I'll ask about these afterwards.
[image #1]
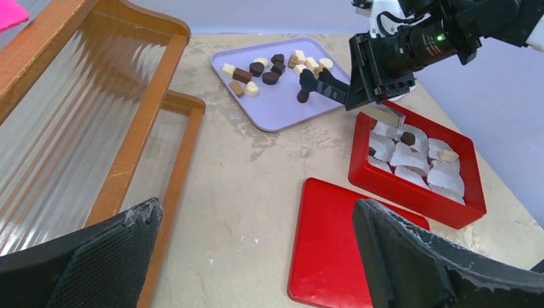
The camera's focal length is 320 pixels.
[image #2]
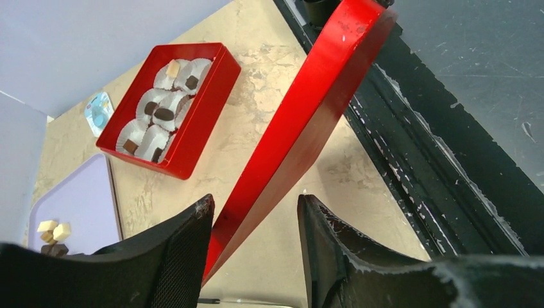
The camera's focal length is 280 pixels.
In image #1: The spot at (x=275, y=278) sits 44.8 cm from the camera.
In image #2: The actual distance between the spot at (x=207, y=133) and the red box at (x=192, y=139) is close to 3.7 cm.
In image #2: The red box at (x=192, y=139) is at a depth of 45.9 cm.
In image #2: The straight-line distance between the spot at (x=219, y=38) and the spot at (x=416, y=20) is 39.5 cm.
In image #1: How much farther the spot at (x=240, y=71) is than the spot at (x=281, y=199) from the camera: 11.7 cm.
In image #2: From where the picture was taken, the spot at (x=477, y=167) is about 30.1 cm away.
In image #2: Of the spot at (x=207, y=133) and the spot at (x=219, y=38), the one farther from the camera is the spot at (x=219, y=38).
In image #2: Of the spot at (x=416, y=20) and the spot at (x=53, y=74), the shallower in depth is the spot at (x=416, y=20).
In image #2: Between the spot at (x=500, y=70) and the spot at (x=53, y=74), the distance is 94.5 cm.
